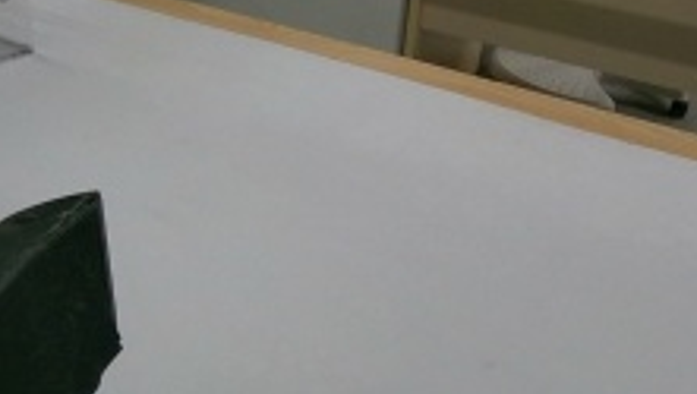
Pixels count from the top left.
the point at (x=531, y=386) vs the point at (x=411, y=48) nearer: the point at (x=531, y=386)
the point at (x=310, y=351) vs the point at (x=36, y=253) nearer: the point at (x=36, y=253)
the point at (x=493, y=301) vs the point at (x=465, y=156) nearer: the point at (x=493, y=301)
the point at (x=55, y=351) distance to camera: 78 mm
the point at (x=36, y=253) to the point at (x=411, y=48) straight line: 1574 mm
